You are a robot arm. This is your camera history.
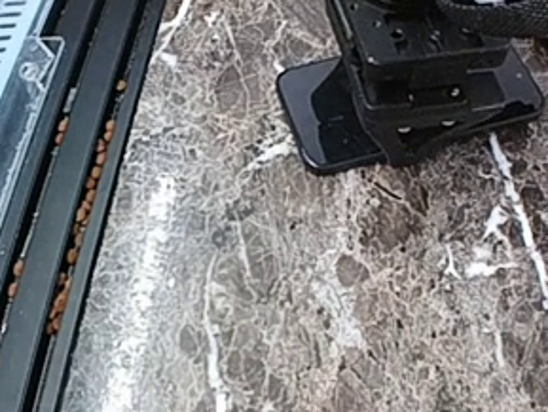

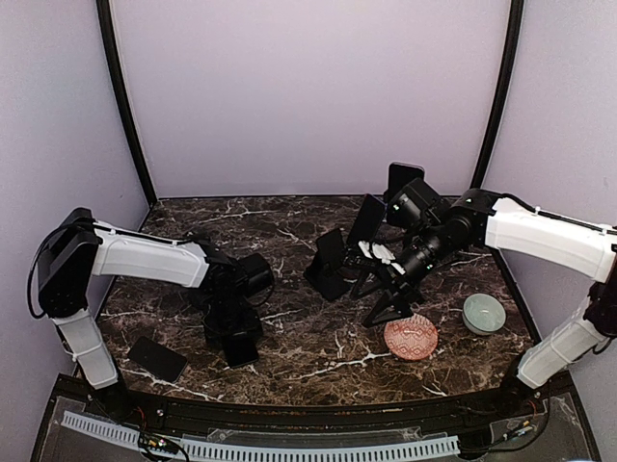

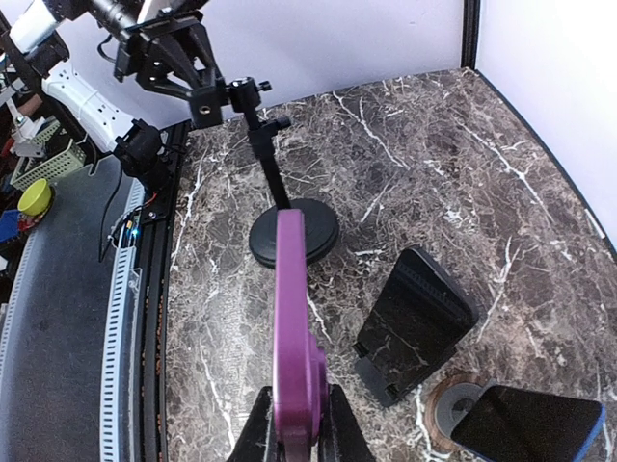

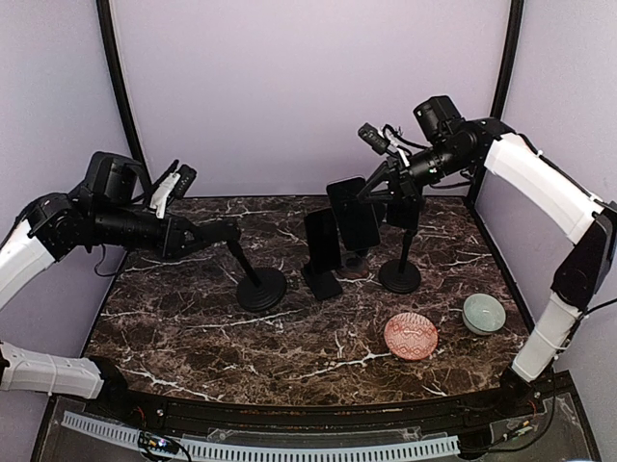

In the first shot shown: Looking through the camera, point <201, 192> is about 34.1 cm away.
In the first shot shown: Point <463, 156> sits 34.7 cm from the camera.
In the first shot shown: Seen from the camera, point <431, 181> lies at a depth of 34.0 cm.
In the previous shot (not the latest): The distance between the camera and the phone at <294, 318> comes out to 7.1 cm.
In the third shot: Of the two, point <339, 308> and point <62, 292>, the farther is point <62, 292>.
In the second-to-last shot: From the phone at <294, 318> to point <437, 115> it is 63.4 cm.
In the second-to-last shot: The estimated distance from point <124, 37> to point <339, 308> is 40.0 cm.
